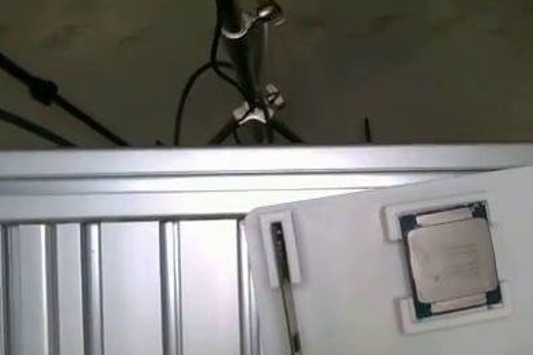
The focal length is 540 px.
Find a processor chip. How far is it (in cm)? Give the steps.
Location: (450, 246)
Opposite edges: (442, 210), (459, 309)
Apparent size = sqrt((459 - 442)^2 + (309 - 210)^2) = 100 px
True size: about 5.0 cm
Depth = focal length * true size / apparent size = 540 * 5.0 / 100 = 27.0 cm
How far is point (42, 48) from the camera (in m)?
1.08
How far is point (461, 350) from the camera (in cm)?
27.8
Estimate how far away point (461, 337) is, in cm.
27.8
